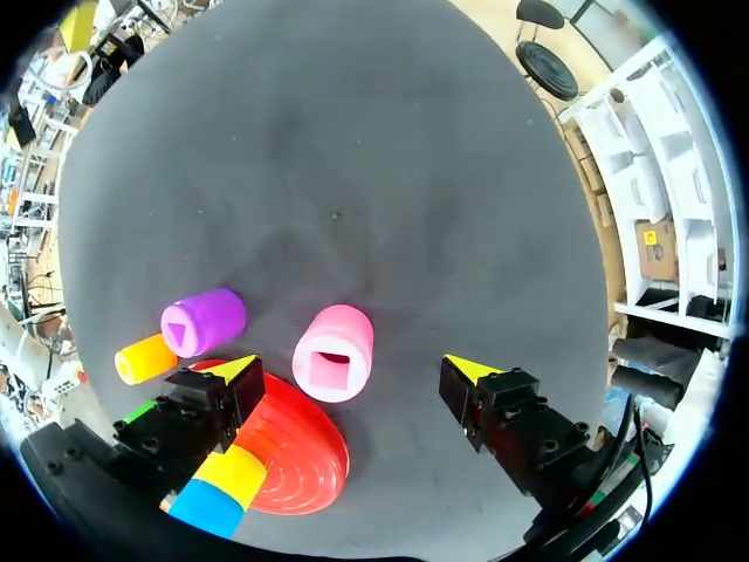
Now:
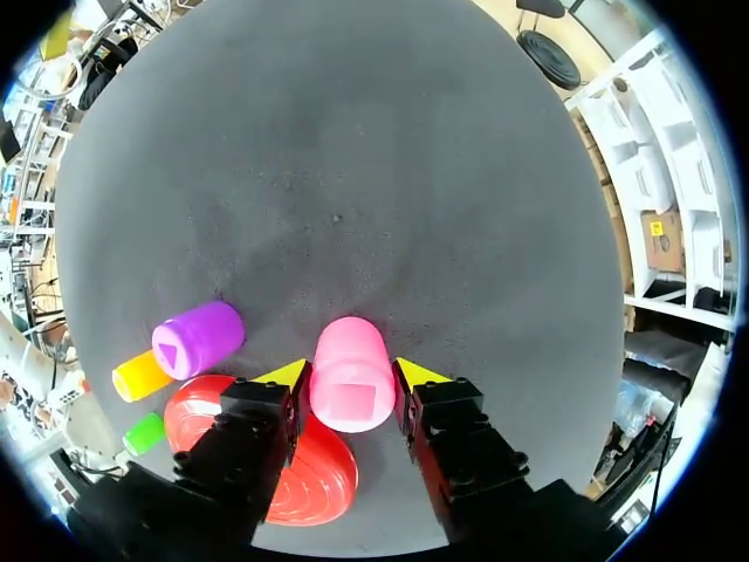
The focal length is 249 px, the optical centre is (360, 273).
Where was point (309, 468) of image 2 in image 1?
[304, 453]
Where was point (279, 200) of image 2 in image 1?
[281, 198]
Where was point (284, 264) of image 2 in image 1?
[285, 256]
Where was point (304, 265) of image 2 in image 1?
[303, 258]
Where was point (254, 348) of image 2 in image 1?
[254, 334]
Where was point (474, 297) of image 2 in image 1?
[460, 292]
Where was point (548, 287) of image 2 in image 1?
[532, 285]
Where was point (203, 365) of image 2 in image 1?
[208, 346]
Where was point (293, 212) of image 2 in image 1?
[294, 209]
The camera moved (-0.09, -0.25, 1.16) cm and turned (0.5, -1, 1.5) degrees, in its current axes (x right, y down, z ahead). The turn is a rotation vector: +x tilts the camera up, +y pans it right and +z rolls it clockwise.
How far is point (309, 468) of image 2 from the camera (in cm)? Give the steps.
Match in image 1: (304, 453)
Lens distortion: too large to triangulate
Estimated depth ~ 11.9 cm
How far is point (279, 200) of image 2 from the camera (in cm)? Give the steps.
Match in image 1: (281, 198)
Lens distortion: small
Without the rotation = (281, 198) rotated by (-0.5, 1, -1.5) degrees = (284, 203)
Parallax in x = 284 - 279 = 5 px, too small to triangulate
Estimated depth ~ 13.3 cm
